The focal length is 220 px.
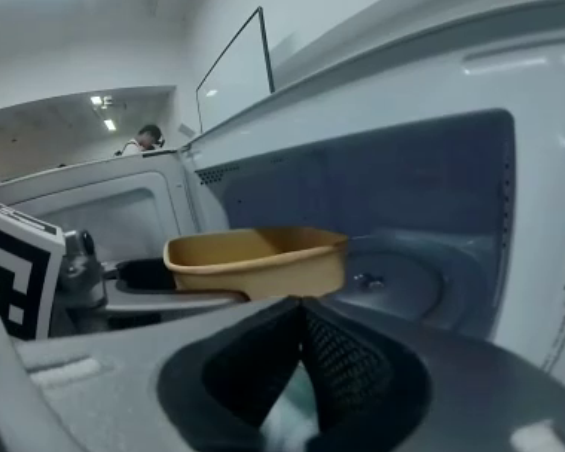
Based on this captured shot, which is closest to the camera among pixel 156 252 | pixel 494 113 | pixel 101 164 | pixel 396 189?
pixel 494 113

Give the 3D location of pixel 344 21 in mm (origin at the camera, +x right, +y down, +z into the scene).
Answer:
(236, -804, 645)

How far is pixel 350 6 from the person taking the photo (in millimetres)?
592

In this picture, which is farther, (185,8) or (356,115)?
(185,8)

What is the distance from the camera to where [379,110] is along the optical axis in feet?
0.262

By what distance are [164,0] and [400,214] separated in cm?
328.1

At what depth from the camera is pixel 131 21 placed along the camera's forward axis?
69.38 inches

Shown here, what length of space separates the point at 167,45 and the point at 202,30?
741 mm

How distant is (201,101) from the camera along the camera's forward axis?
1.679 meters

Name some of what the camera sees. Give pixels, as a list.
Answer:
- container [256,257]

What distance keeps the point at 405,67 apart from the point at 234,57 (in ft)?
4.537

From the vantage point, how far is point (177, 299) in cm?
13.7

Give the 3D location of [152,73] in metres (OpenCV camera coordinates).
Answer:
(-1.591, -1.722, 2.092)

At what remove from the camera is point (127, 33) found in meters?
1.788

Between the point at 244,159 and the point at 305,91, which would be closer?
the point at 305,91

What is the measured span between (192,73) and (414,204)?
2931mm

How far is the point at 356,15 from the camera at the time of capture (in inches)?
23.53

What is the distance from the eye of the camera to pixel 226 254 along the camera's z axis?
25.6cm
